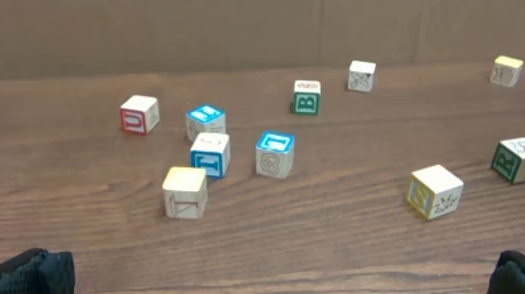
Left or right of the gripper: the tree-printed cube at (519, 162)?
The answer is right.
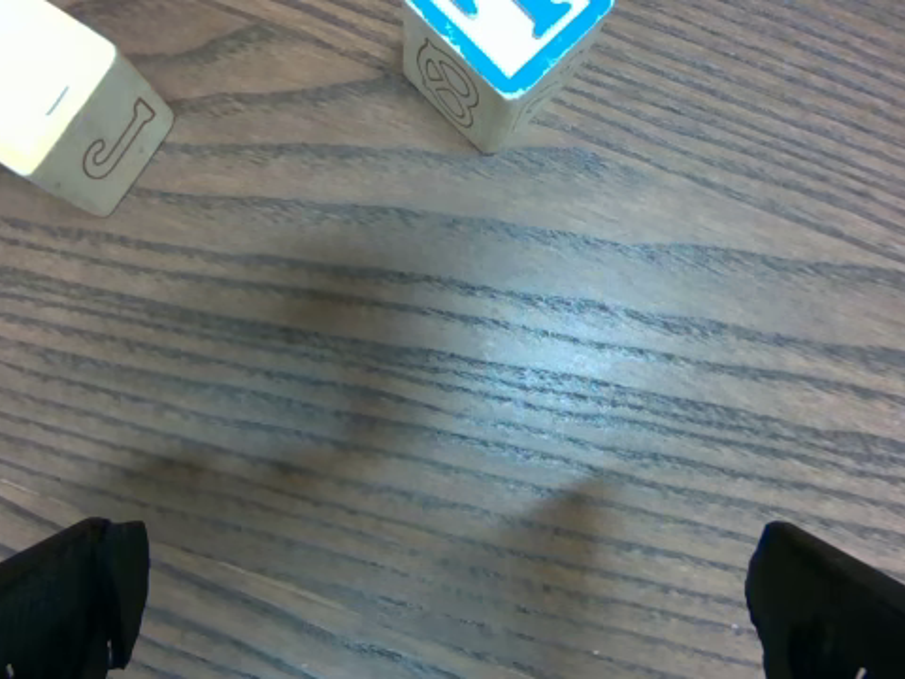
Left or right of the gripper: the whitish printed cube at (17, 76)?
The answer is left.
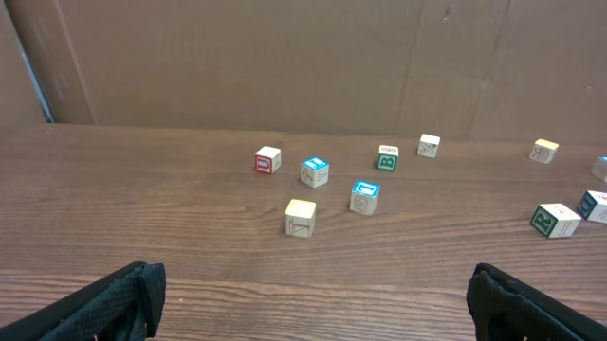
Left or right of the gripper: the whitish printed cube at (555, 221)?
The answer is right.
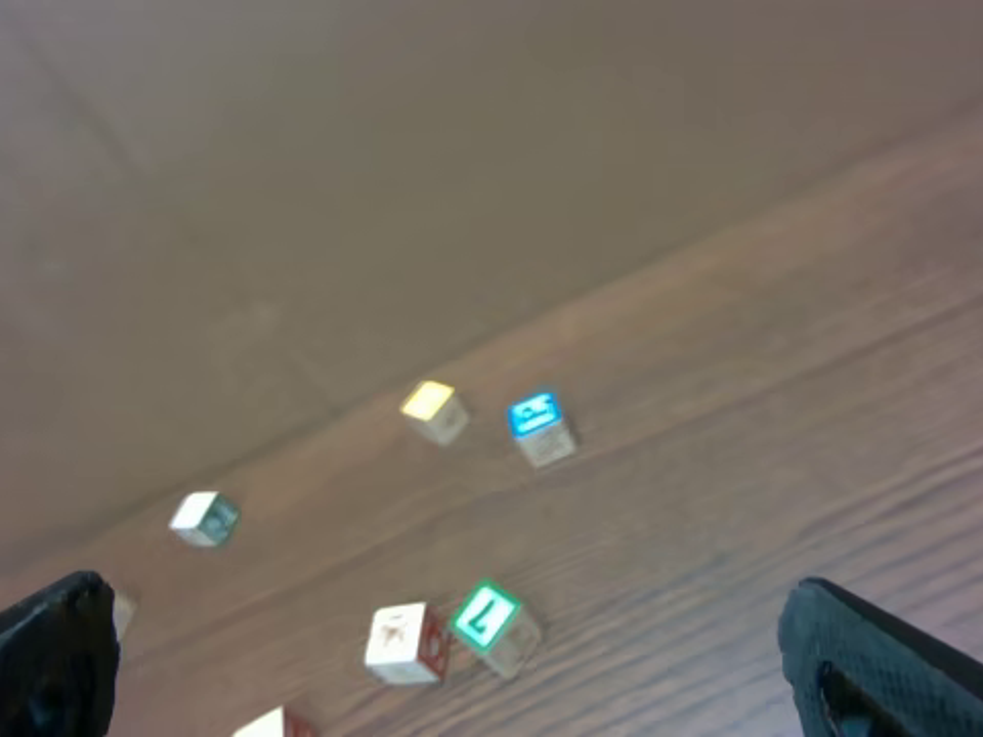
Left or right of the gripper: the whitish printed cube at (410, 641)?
The answer is left.
